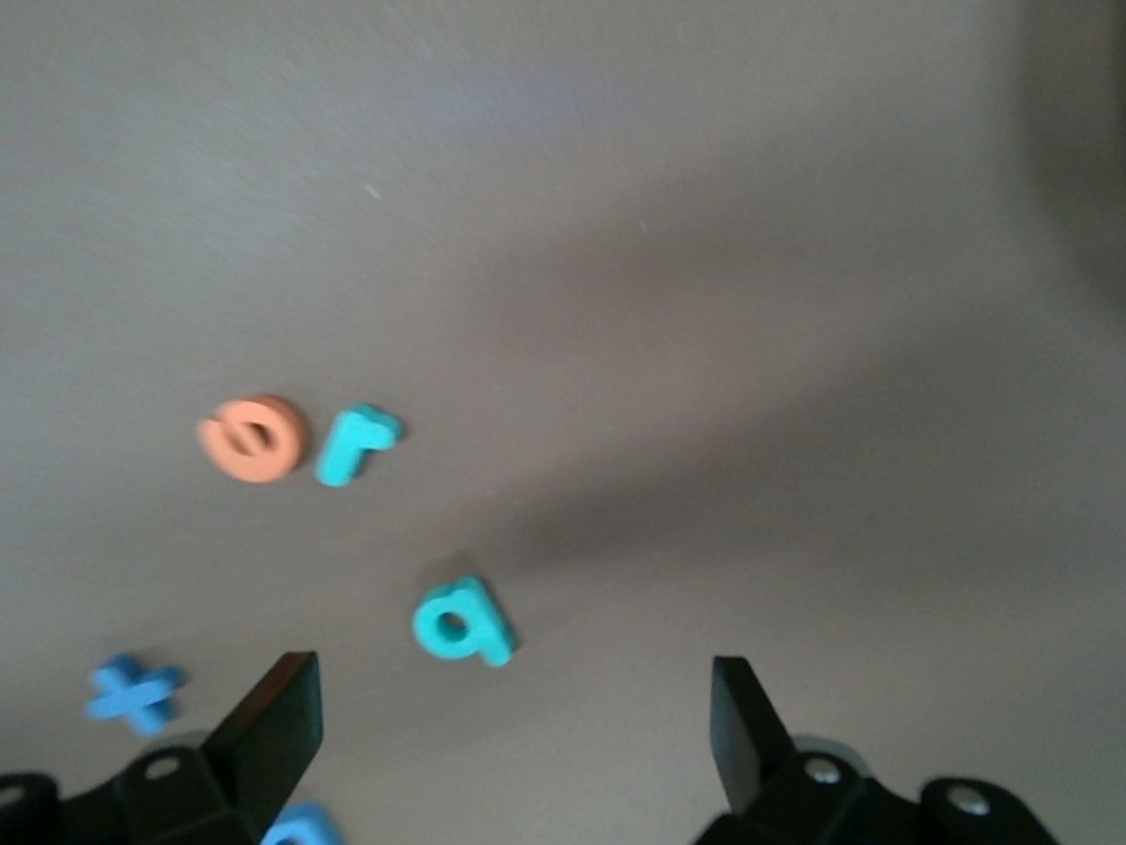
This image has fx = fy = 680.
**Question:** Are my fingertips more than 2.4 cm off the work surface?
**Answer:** yes

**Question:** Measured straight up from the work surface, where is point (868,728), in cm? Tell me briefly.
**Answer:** Measured up from the work surface, point (868,728) is at 0.0 cm.

